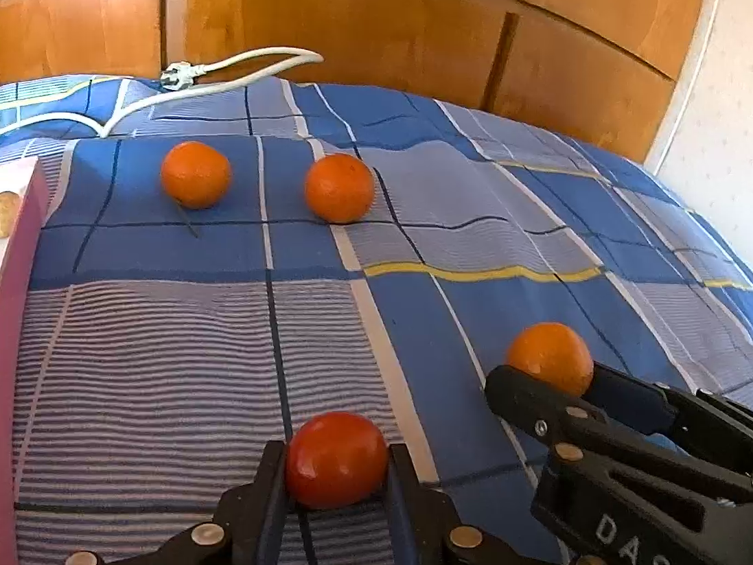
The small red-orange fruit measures 27 mm across.
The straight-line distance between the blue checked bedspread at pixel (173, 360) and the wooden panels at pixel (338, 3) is 415 mm.
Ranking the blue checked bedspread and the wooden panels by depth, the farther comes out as the wooden panels.
